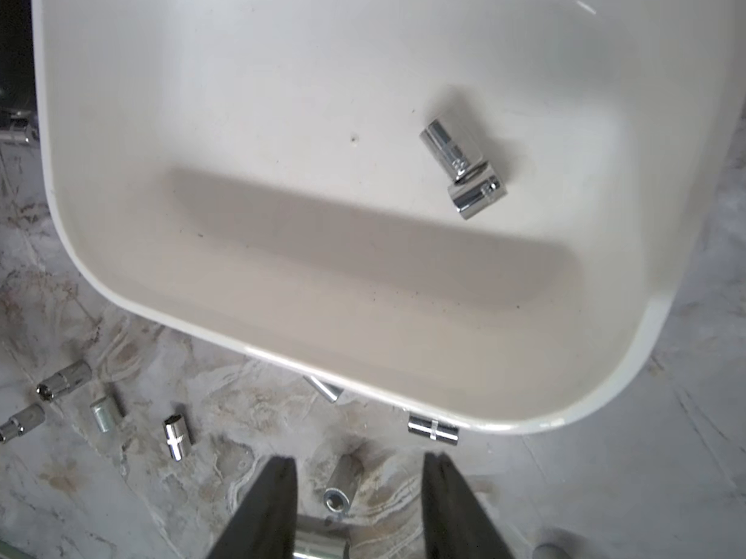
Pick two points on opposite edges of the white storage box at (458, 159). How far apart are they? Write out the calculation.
Actual size ≈ 24.6 cm
Opposite edges: (42, 159), (723, 159)
Size in pixels = 723 - 42 = 681 px
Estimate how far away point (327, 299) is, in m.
0.20
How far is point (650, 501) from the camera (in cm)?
19.6
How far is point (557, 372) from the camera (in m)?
0.15
